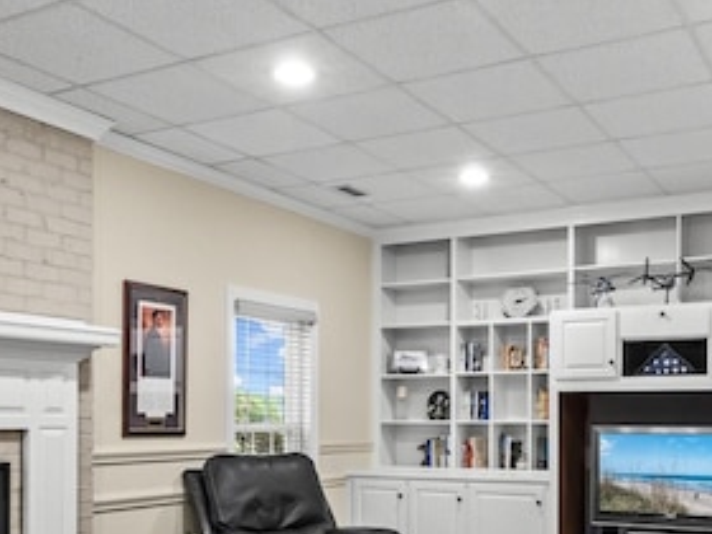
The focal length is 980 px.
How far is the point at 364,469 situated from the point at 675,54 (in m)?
3.84

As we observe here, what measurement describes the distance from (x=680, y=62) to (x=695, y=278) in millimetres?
2672

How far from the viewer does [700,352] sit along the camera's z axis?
18.8 ft

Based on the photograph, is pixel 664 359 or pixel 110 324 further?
pixel 664 359

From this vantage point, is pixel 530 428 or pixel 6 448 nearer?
pixel 6 448

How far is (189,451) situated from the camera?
5.26 m

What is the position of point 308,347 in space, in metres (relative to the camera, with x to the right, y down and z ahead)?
(-0.30, 0.54, 6.42)

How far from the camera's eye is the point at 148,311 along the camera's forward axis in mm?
5107

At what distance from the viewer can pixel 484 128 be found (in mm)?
4771

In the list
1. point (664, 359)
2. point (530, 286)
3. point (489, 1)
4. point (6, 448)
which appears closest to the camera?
point (489, 1)

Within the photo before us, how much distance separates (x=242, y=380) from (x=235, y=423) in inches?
11.3

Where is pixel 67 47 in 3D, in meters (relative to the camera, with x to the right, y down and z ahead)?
(-1.07, -0.80, 3.85)

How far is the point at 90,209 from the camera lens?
4.80 m

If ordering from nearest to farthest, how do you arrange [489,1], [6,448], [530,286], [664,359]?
[489,1], [6,448], [664,359], [530,286]

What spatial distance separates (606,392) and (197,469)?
2687mm

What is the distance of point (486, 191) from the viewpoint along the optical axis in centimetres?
602

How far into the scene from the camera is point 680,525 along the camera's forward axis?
18.8 ft

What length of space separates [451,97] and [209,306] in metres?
1.97

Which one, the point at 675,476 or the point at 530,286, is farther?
the point at 530,286

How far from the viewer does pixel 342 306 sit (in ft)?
22.2

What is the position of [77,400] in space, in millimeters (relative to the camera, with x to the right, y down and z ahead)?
(-1274, 622, 4507)

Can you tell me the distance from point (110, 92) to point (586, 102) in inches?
80.8

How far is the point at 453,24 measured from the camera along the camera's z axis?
11.7 feet
